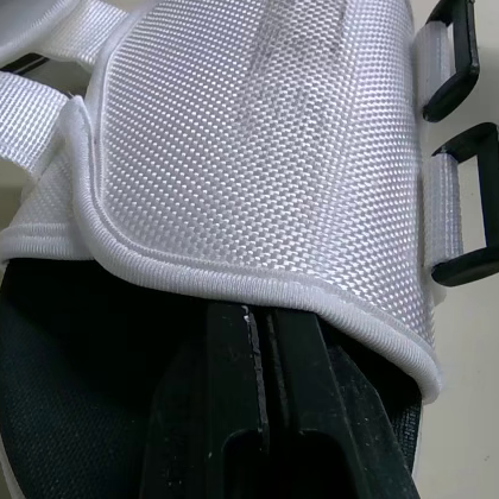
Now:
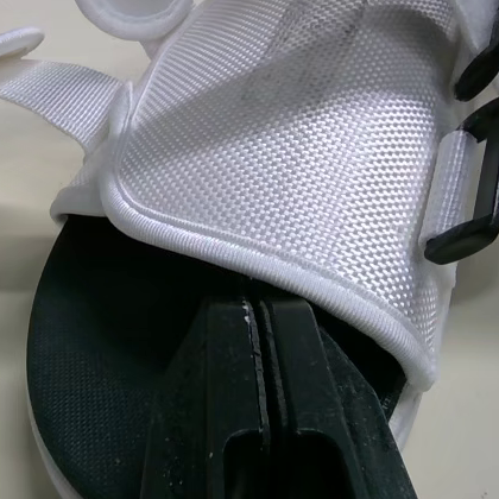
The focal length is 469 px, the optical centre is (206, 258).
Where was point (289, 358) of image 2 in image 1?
on the gripper
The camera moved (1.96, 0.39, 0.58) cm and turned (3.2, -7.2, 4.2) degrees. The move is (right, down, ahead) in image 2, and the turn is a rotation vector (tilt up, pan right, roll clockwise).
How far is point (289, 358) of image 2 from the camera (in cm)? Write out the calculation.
In image 1: it moves with the camera, so can't triangulate
Depth ≈ 6.5 cm
